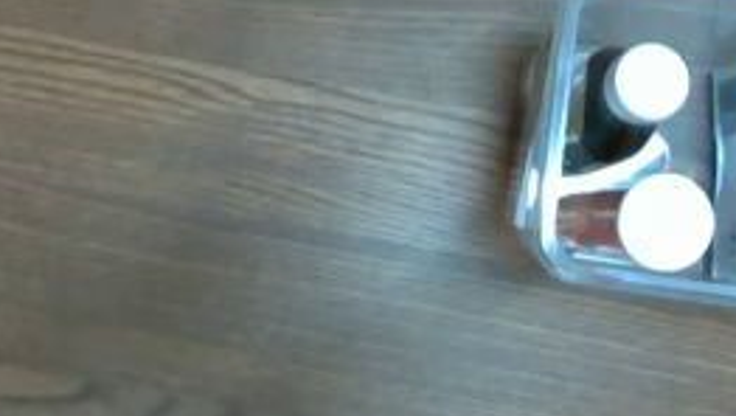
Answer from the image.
Which one is more distant from the lens: the spot at <608, 99> or the spot at <681, 23>? -> the spot at <681, 23>
